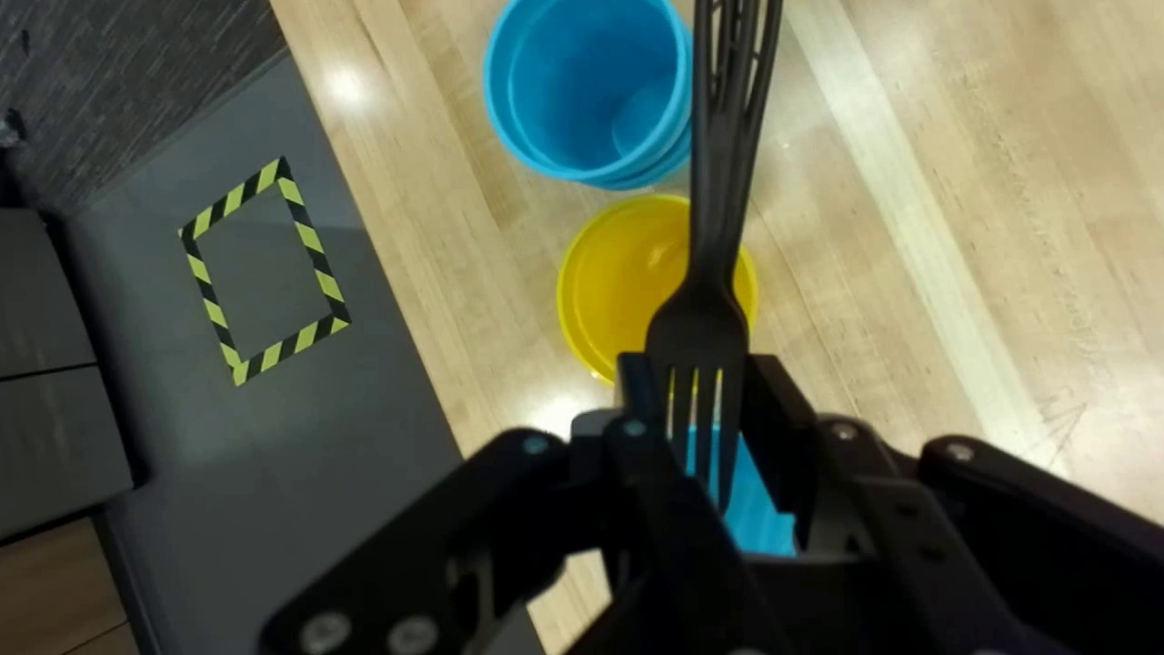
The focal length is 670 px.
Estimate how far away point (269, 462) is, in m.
1.90
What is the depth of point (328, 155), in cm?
172.2
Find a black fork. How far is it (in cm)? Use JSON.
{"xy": [700, 328], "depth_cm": 16.9}
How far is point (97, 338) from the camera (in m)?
2.11
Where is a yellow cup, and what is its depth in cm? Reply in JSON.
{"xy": [613, 281], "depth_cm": 30.6}
